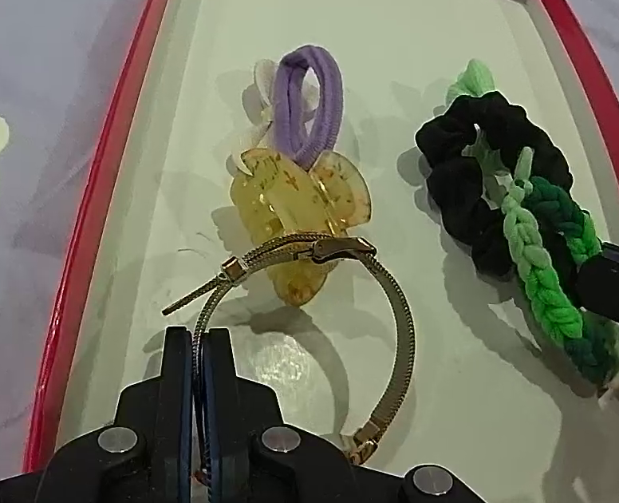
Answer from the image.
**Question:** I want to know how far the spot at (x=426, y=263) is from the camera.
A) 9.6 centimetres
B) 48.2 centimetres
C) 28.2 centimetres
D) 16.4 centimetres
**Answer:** D

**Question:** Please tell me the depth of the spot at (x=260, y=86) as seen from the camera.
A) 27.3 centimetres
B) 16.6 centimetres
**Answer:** B

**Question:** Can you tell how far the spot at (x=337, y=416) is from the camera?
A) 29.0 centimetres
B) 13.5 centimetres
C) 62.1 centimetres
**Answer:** B

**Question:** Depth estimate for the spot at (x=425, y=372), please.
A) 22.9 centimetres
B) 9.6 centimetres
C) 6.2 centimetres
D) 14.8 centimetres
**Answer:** D

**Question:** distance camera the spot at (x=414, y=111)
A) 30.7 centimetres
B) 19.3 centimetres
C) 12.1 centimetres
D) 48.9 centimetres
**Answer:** B

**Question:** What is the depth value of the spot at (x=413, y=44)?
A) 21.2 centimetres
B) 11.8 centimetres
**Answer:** A

